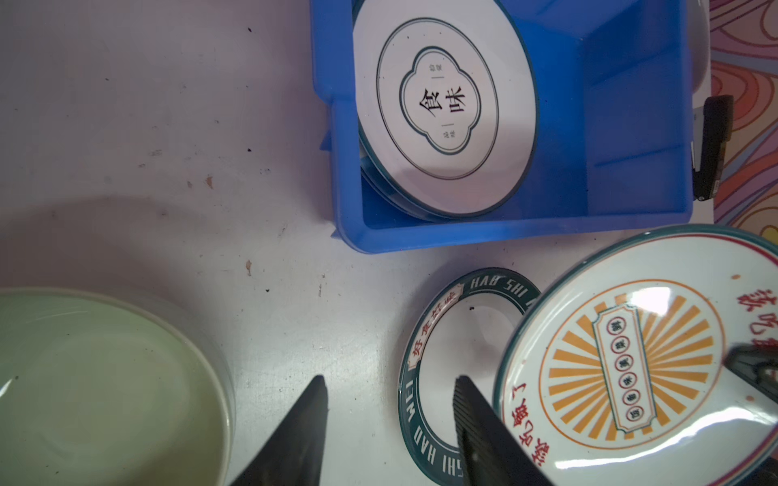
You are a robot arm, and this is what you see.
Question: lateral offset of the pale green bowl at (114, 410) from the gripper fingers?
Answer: 17.7 cm left

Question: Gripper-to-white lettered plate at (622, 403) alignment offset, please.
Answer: 16.4 cm right and 9.5 cm down

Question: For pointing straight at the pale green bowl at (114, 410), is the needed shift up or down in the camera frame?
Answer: down

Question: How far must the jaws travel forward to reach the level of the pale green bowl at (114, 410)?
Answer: 5.2 cm

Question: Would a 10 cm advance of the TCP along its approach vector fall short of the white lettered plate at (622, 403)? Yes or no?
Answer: no

